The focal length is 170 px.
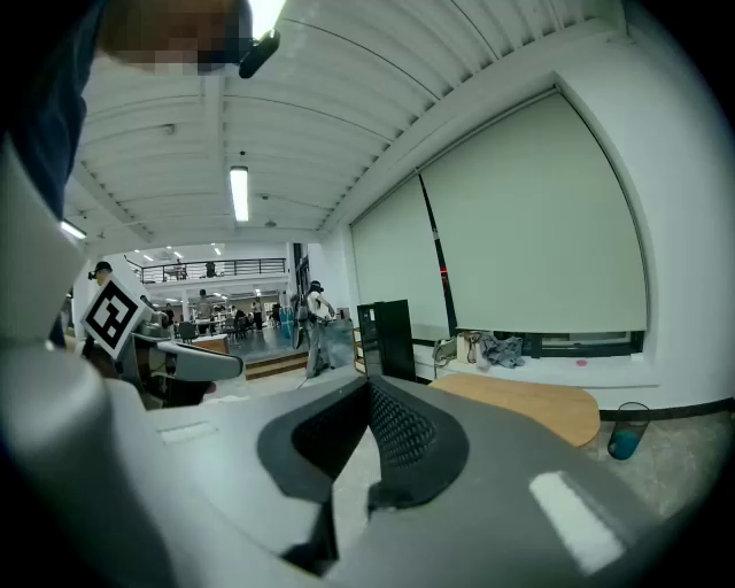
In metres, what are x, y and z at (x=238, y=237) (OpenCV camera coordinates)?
(-2.630, -1.087, 2.907)

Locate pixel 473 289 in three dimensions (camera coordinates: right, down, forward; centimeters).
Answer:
(99.5, -1.4, 151.6)

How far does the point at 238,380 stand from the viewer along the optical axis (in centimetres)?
231.3

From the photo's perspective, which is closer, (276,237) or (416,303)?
(416,303)

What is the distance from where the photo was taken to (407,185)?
1.984 metres

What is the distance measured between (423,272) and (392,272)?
0.536 metres

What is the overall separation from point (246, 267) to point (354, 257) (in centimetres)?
339.5

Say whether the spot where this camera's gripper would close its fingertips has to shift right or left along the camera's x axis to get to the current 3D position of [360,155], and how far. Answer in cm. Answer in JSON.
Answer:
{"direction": "left", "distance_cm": 11.5}

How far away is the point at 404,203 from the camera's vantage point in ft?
6.755

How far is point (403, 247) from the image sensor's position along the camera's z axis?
85.32 inches

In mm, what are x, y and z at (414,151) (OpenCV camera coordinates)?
(483, -1535, 1561)

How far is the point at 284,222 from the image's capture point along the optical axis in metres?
3.160

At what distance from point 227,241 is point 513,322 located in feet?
14.967

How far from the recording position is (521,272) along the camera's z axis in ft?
3.715

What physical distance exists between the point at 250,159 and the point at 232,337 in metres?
4.397

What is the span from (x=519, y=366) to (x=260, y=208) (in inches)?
153.86

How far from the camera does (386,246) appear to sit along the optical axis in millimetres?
2432

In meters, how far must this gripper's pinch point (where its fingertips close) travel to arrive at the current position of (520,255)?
1.624

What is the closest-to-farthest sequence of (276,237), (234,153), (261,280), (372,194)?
1. (234,153)
2. (372,194)
3. (276,237)
4. (261,280)

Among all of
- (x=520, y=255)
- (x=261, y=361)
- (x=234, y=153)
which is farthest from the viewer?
(x=261, y=361)

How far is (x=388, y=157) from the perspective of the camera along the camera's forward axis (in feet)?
5.954

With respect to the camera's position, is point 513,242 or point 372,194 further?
point 372,194

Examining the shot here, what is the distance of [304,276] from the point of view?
15.267 feet

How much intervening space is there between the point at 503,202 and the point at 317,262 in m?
3.958

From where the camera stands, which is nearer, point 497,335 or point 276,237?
point 497,335

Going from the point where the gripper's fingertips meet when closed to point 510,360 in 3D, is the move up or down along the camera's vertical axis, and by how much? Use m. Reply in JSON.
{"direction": "down", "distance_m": 0.487}

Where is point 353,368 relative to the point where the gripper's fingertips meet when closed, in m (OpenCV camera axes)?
(-0.261, 1.191, 2.561)
